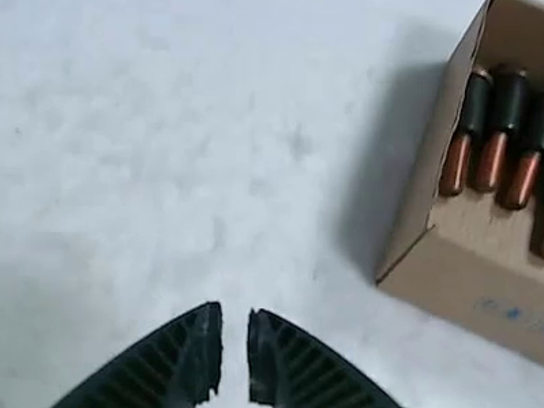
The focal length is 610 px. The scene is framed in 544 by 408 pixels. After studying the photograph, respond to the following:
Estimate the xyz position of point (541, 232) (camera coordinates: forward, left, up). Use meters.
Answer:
(0.269, -0.118, -0.013)

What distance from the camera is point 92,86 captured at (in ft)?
0.904

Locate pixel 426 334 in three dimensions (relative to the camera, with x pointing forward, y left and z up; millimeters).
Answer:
(238, -60, -51)

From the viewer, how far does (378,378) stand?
22.7cm

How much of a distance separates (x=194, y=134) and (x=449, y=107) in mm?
108

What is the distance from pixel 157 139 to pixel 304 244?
0.078 metres

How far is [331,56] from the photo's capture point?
30.9 cm

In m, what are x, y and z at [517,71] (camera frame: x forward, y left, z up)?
(0.288, -0.113, 0.061)

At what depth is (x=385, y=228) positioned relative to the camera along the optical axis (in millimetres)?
260

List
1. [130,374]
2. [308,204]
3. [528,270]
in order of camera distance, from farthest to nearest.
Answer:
[308,204] > [528,270] > [130,374]

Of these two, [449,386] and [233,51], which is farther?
[233,51]

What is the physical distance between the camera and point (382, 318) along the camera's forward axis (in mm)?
239

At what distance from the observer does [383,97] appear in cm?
30.0

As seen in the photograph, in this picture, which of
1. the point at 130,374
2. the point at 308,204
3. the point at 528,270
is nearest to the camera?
the point at 130,374

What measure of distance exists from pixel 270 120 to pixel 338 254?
7.2 centimetres

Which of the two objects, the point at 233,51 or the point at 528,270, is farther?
the point at 233,51

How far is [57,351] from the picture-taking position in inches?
8.40

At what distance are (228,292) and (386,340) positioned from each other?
6.4 cm

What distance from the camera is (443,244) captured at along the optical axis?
20.6 cm

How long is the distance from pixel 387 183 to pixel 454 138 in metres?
0.035

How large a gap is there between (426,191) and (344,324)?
59 mm

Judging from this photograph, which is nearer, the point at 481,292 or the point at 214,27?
the point at 481,292

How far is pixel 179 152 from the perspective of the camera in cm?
26.5
